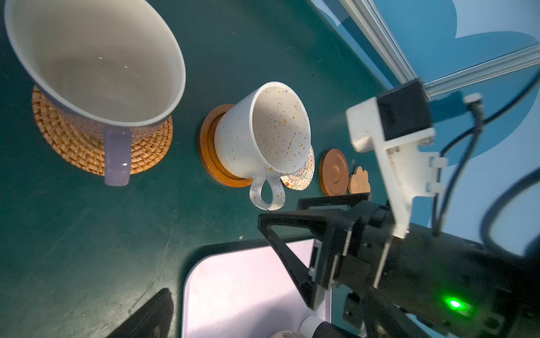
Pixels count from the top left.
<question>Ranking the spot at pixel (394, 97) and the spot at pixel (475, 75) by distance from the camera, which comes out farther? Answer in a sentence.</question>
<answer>The spot at pixel (475, 75), it's more distant.</answer>
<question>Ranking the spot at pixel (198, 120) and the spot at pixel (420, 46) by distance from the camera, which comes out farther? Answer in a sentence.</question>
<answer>The spot at pixel (420, 46), it's more distant.</answer>
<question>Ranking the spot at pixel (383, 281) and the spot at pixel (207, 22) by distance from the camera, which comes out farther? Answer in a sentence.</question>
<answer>The spot at pixel (207, 22), it's more distant.</answer>
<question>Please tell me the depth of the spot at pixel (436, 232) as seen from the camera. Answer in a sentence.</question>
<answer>I'd say 12.1 cm.</answer>
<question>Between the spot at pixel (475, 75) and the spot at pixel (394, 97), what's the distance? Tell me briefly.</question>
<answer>Around 71.4 cm, point to point.</answer>
